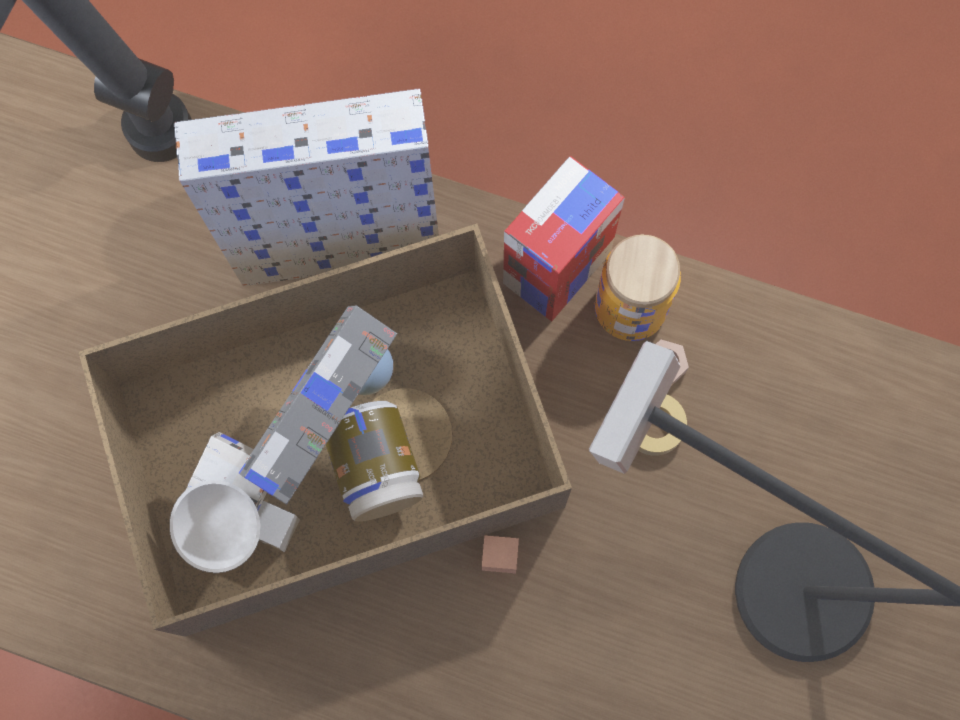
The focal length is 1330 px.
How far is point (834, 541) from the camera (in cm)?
125.5
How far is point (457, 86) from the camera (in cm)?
217.4
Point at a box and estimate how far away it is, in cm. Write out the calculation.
Position in the image: (317, 403)
Edge pixels: (262, 488), (373, 318)
Size in pixels = √((373 - 262)² + (488 - 318)²) = 203 px
Physical size ≈ 17.9 cm
Depth = focal length · physical size / size in pixels = 1330 · 17.9 / 203 = 117.3 cm
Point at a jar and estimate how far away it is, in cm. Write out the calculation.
Position in the image: (374, 461)
Edge pixels: (354, 406), (390, 513)
Size in pixels = √((390 - 354)² + (513 - 406)²) = 113 px
Physical size ≈ 10.4 cm
Depth = focal length · physical size / size in pixels = 1330 · 10.4 / 113 = 122.4 cm
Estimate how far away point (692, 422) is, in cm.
130.4
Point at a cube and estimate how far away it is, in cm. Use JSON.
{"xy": [276, 526], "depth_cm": 124.6}
